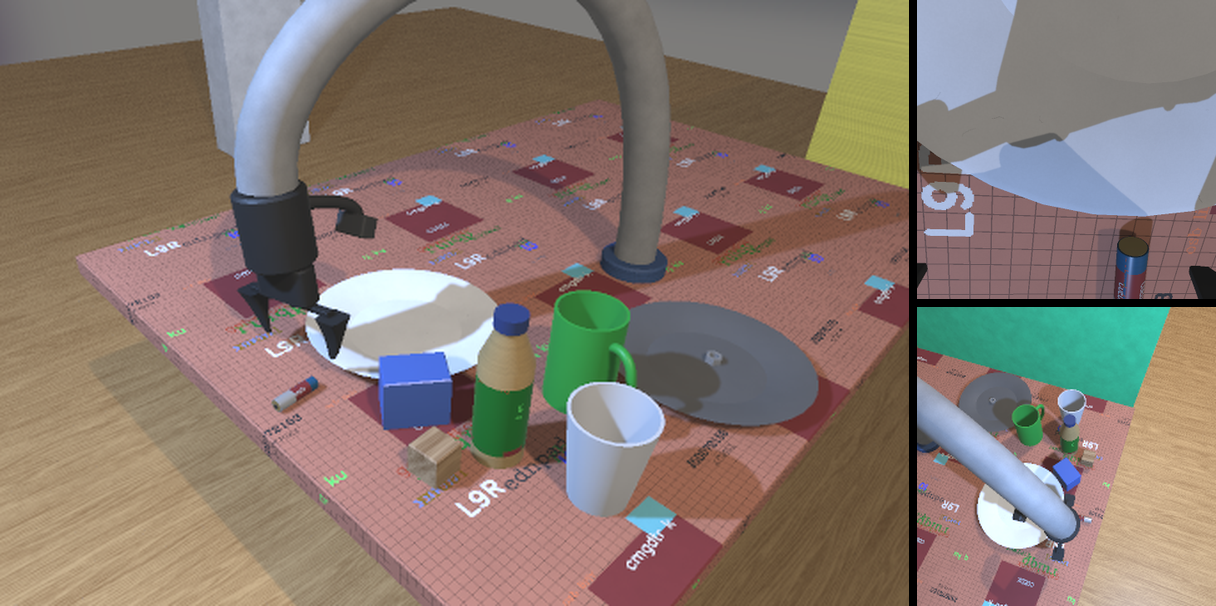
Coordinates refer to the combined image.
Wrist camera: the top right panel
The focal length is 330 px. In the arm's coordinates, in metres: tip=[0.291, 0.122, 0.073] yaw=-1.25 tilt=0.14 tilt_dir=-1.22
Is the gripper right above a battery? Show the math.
Battery: pixel (1130, 268)
Going straight down, the gripper lands at: (1053, 217)
Gap right in the picture ~ 0.033 m
Gap up in the picture ~ -0.021 m
Picture right, in the arm's axes = (cos(yaw), sin(yaw)) = (cos(-1.25), sin(-1.25)) = (0.315, -0.949)
Picture up, in the arm's axes = (-sin(yaw), cos(yaw)) = (0.949, 0.315)
Move = gap right * picture right + gap up * picture up = 0.033 * (0.315, -0.949) + (-0.021) * (0.949, 0.315) = (-0.010, -0.038) m
Target = tip + move = (0.291, 0.122) + (-0.010, -0.038) = (0.281, 0.084) m
Length of the move = sqrt((-0.010)**2 + (-0.038)**2) = 0.039 m
Lined up (within 0.02 m)? 0.039 >= 0.02, so no
